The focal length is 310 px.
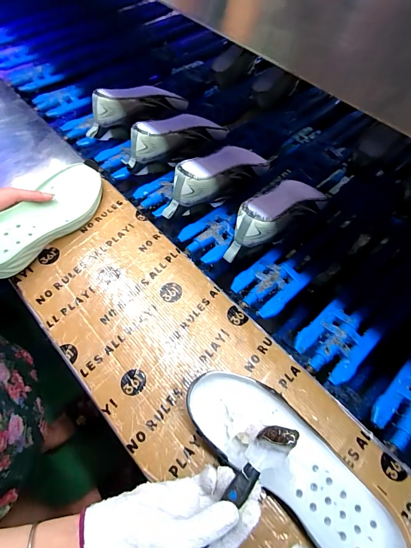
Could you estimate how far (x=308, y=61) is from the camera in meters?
0.23

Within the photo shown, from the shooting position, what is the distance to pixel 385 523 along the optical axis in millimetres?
324

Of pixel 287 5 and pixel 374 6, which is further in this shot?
pixel 287 5

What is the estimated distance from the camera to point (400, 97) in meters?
0.20

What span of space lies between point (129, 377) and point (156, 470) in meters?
0.12

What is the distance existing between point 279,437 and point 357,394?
390mm

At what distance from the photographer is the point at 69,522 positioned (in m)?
0.31

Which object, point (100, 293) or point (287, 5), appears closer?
point (287, 5)

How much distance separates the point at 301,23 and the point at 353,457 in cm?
44.3

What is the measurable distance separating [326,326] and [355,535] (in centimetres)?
25.9

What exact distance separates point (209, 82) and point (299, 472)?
0.88 metres

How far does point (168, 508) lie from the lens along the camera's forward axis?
1.030ft

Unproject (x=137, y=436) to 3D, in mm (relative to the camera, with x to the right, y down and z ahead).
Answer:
(-85, 201, 388)

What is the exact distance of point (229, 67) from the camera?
808mm

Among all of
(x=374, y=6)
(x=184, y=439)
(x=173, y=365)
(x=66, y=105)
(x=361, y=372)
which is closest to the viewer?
(x=374, y=6)

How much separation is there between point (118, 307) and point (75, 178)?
0.26 meters

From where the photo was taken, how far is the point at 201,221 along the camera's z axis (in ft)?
1.97

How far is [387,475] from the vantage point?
1.209 feet

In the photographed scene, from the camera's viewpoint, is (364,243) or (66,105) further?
(66,105)

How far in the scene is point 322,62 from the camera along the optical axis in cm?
22.8

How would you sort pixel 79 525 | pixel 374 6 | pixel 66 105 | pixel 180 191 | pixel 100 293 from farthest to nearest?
1. pixel 66 105
2. pixel 180 191
3. pixel 100 293
4. pixel 79 525
5. pixel 374 6

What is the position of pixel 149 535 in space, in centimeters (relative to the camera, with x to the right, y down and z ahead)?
(-5.1, 24.1, 28.9)

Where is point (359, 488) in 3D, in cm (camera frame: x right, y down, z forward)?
(16.9, 23.5, 34.3)
